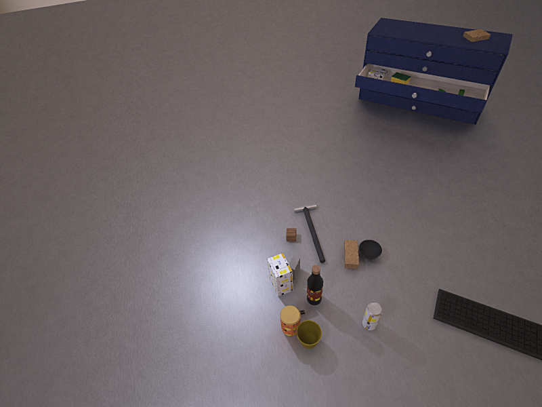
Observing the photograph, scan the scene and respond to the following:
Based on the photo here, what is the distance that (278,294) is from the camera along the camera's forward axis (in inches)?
54.02

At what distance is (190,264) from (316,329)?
24.46 inches

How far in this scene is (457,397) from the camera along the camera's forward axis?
43.51 inches

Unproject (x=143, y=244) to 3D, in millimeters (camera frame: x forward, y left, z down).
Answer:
(1604, 606, 194)

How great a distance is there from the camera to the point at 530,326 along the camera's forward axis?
48.13 inches

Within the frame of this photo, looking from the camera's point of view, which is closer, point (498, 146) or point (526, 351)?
point (526, 351)

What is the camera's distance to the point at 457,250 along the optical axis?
4.823 ft

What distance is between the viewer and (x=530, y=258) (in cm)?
142.1

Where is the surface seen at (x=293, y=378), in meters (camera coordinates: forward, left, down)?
(1.175, -0.079, 0.606)

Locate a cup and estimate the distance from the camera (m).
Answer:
(309, 334), 1.269 m

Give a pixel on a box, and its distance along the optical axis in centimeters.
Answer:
[280, 274], 127.4 centimeters

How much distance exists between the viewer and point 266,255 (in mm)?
1518

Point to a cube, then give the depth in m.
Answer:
[290, 235], 1.530 m

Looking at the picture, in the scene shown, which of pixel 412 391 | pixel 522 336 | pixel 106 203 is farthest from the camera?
pixel 106 203

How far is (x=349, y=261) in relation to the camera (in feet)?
4.69

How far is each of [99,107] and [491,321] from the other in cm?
264.1

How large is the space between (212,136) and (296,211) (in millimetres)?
824

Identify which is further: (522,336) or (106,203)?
(106,203)

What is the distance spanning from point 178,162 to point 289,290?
105.2 cm

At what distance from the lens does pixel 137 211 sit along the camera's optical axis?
1747 mm
